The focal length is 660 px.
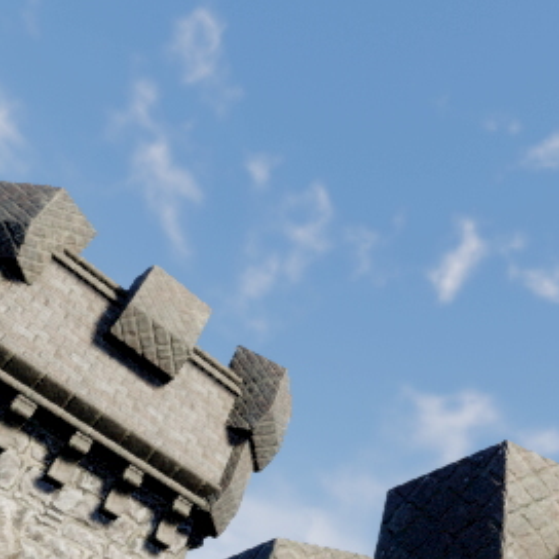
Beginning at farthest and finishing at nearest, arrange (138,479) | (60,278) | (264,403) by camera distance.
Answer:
(264,403) → (60,278) → (138,479)

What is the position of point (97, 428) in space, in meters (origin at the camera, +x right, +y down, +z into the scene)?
(-2.98, 2.50, 10.86)

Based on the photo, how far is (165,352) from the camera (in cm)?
1198

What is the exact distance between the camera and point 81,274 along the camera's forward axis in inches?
479

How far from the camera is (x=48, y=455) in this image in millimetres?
10499

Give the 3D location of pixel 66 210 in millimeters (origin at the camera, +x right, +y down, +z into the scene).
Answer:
(-3655, -1040, 12458)

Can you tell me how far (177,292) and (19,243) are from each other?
2.77 m

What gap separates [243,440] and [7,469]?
416 centimetres

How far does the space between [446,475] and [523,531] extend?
0.90 metres

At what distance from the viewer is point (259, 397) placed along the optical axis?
42.4 ft

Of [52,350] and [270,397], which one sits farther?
[270,397]

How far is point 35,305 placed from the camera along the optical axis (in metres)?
11.3

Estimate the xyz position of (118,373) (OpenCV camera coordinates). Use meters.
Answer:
(-2.76, 1.69, 11.59)

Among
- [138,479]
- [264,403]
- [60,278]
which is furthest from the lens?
[264,403]

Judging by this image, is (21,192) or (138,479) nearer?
(138,479)

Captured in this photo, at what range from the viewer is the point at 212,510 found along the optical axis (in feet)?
36.6

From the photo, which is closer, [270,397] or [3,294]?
[3,294]

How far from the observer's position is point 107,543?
10224mm

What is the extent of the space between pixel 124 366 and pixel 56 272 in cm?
194

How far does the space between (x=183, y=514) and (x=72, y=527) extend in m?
1.83

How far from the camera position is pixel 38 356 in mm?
10828

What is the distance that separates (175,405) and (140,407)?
71 cm

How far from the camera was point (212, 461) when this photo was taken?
38.6 ft
